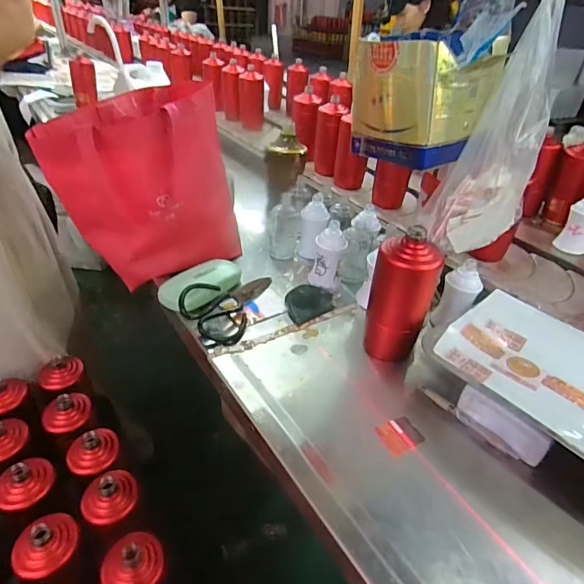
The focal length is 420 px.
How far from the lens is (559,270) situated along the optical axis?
2.622 ft

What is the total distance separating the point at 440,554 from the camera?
0.394m

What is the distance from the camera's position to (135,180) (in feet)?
2.049

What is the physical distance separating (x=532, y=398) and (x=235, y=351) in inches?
14.98

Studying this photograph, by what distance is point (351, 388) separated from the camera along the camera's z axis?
0.570 meters

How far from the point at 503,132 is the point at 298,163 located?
0.450 m

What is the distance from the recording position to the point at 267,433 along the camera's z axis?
479mm

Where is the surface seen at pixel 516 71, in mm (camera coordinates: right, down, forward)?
(260, -255, 481)

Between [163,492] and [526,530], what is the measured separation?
955 mm

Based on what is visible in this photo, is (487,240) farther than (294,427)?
Yes

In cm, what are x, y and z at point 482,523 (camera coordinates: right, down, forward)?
(19.2, 23.3, 42.0)

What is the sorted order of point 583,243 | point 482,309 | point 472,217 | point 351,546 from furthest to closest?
point 583,243 → point 482,309 → point 472,217 → point 351,546

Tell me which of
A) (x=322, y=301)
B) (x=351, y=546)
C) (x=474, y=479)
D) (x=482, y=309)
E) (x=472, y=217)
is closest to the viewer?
(x=351, y=546)

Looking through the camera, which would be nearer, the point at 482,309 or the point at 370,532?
the point at 370,532

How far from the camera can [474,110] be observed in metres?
0.496

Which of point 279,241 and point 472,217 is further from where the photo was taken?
point 279,241

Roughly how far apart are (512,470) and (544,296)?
1.230ft

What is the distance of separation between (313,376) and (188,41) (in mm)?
2141

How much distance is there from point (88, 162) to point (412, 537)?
604 millimetres

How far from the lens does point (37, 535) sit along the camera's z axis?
0.566 metres

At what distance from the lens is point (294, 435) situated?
49.0 cm

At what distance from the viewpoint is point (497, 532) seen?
0.413 metres

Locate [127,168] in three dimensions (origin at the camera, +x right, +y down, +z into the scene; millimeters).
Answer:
(-237, -178, 613)
